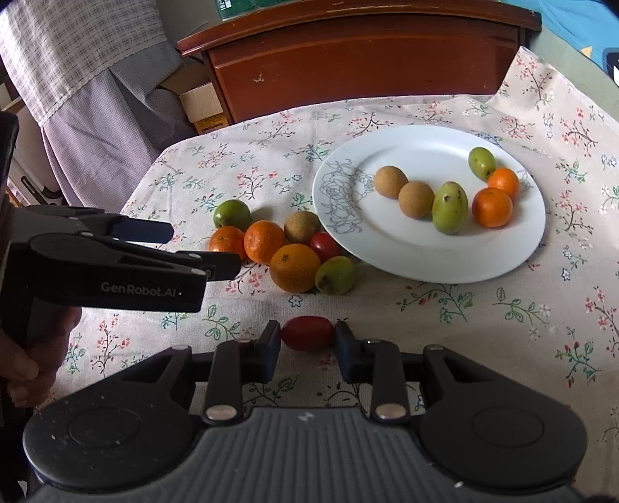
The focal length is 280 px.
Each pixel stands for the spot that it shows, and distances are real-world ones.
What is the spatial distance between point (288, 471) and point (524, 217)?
0.775 feet

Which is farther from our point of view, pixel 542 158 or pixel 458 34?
pixel 458 34

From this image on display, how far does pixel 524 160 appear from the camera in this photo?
229 mm

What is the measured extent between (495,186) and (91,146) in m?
0.687

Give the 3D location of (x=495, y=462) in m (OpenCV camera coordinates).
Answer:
(0.036, 0.039, 0.035)

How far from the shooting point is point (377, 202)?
233mm

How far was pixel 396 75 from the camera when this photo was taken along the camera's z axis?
12.45 inches

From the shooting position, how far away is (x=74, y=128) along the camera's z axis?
40.8 cm

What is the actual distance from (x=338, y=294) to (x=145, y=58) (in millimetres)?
626

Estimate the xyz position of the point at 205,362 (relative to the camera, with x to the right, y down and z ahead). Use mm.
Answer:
(-34, 34, 88)

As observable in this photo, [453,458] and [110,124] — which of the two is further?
[110,124]

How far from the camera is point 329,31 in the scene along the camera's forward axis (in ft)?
0.911

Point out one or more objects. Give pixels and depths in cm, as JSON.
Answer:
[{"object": "green fruit", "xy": [232, 214], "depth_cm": 23.8}, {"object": "white plate", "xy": [515, 255], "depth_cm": 16.0}, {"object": "brown fruit", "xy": [302, 226], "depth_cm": 21.2}, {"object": "red cherry tomato", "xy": [308, 333], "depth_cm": 14.2}]

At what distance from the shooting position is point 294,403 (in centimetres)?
15.1

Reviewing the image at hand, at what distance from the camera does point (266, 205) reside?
0.267m

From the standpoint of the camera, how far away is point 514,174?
0.182 m

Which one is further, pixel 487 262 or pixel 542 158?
pixel 542 158

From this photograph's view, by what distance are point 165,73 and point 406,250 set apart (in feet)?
2.054
